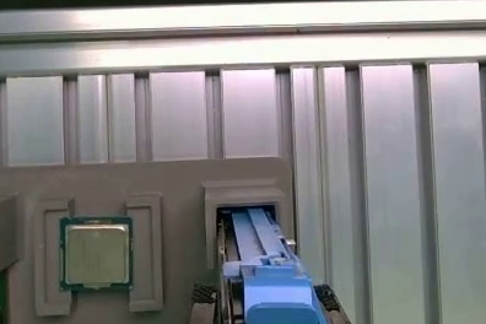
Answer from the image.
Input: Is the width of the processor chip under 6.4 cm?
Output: Yes
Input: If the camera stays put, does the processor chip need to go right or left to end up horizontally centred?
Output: Right
